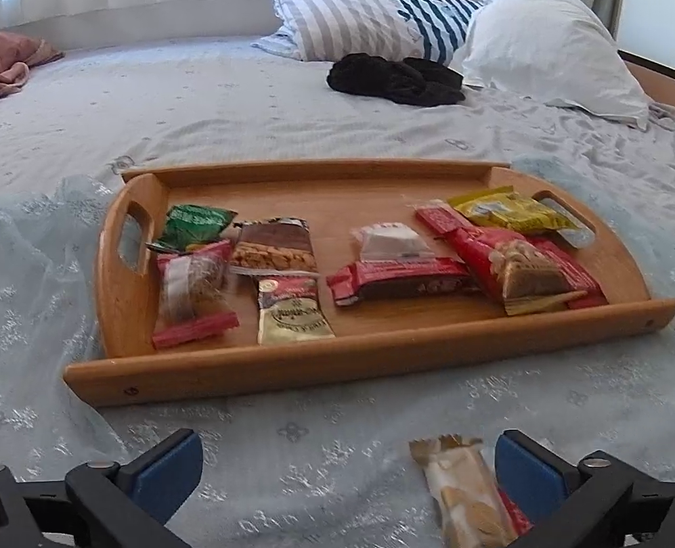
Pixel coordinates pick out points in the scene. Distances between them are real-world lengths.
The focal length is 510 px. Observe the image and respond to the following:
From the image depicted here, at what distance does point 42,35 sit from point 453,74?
134.9 cm

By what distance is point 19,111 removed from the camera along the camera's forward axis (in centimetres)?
74.1

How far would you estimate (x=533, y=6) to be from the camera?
1034 millimetres

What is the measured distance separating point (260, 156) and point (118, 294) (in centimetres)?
29.9

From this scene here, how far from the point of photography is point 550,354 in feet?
0.908

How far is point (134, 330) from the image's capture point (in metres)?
0.245

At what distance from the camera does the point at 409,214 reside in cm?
40.8

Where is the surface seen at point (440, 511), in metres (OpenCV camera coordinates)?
(0.041, 0.094, 0.183)

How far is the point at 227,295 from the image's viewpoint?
29.5cm

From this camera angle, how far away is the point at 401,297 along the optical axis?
0.984 feet

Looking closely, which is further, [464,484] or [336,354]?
[336,354]

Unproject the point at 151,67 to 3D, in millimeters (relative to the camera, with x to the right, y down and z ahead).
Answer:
(-422, -475, 1033)

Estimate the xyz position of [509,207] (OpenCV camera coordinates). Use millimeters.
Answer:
(141, -57, 400)

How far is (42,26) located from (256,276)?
63.86 inches

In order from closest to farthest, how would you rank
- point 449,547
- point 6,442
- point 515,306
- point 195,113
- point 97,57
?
point 449,547
point 6,442
point 515,306
point 195,113
point 97,57

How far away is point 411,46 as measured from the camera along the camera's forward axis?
1.170 m

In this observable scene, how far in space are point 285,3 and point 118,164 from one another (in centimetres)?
96.1

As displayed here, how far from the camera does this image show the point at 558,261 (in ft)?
1.084

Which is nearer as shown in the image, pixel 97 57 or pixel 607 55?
pixel 607 55

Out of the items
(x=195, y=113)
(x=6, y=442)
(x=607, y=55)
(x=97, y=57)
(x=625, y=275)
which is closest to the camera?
(x=6, y=442)

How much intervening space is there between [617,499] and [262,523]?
142 mm

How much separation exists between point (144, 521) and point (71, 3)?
1.772 meters

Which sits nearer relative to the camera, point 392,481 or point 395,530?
point 395,530
